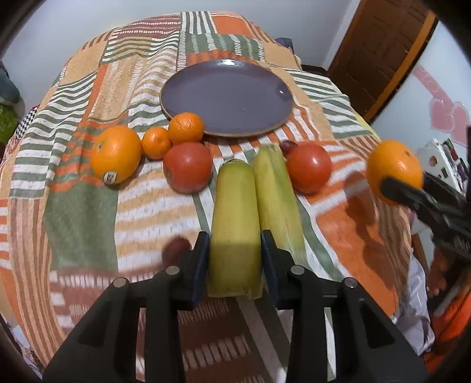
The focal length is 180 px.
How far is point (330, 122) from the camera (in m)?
0.256
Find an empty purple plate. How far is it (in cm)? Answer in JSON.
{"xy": [226, 97], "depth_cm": 23.9}
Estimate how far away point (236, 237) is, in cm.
10.4
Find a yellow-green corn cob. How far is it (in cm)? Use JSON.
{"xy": [235, 223], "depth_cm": 11.0}
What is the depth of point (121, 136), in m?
0.148
